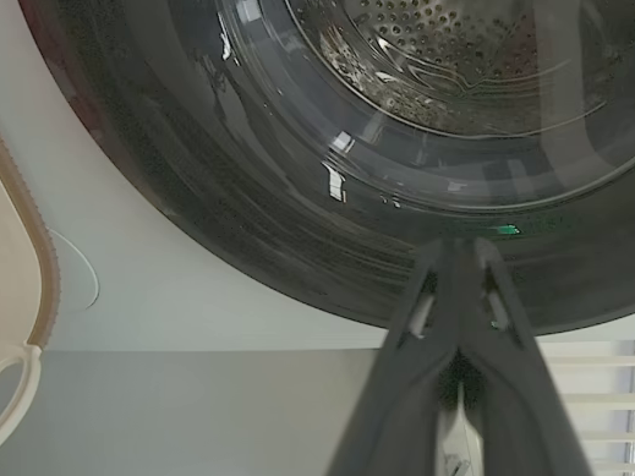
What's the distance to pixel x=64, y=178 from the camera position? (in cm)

51.0 centimeters or so.

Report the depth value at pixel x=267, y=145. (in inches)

Estimated at 17.3 inches.

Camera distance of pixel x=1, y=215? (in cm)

Roughly 50.6 centimeters from the viewpoint.

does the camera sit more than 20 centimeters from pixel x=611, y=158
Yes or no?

yes

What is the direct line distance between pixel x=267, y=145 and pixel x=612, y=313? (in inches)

That's roughly 10.7 inches.

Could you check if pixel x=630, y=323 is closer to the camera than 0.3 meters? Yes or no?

no

